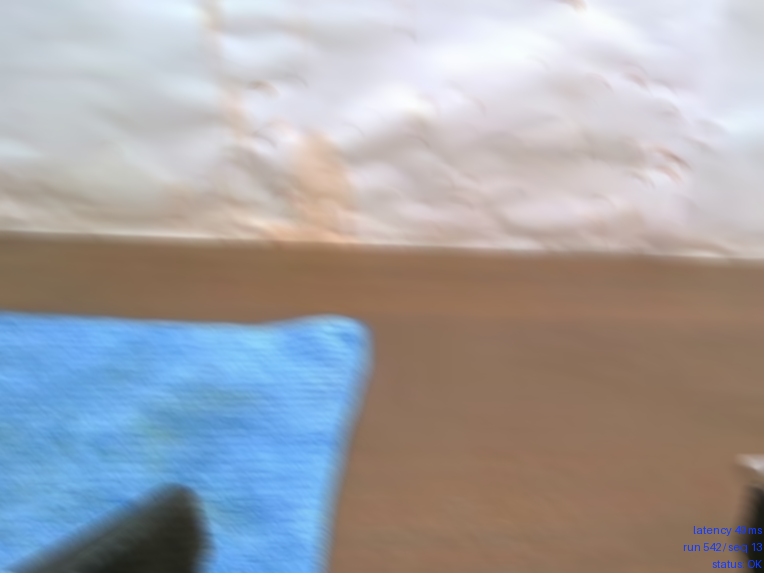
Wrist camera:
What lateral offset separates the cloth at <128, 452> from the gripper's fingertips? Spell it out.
Left: eight inches.
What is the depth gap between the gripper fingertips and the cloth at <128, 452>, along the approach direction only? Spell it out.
Seven inches.
